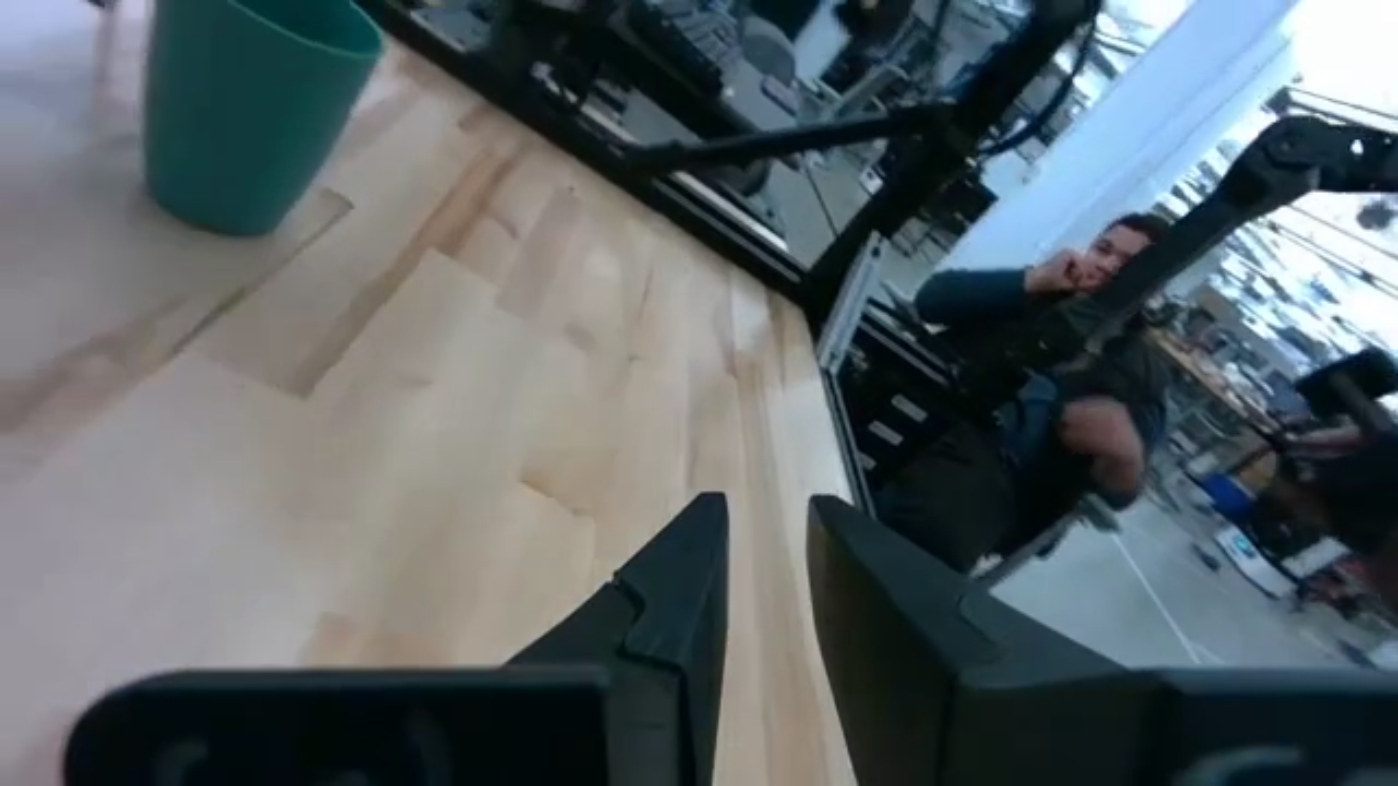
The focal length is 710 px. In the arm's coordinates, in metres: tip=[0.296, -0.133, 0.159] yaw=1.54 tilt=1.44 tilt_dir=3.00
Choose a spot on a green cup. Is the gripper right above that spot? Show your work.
Green cup: at (258, 66)
Going straight down, the gripper lands: below the picture
Error right in the picture ≈ -0.167 m
Error up in the picture ≈ 0.198 m
Picture right, in the arm's axes = (cos(yaw), sin(yaw)) = (cos(1.54), sin(1.54)) = (0.031, 1.000)
Picture up, in the arm's axes = (-sin(yaw), cos(yaw)) = (-1.000, 0.031)
Move = error right × picture right + error up × picture up = -0.167 × (0.031, 1.000) + 0.198 × (-1.000, 0.031) = (-0.203, -0.161) m
Target = tip + move = (0.296, -0.133) + (-0.203, -0.161) = (0.093, -0.294) m
Length of the move = √((-0.203)² + (-0.161)²) = 0.259 m
Lined up (within 0.02 m)? 0.259 ≥ 0.02, so no
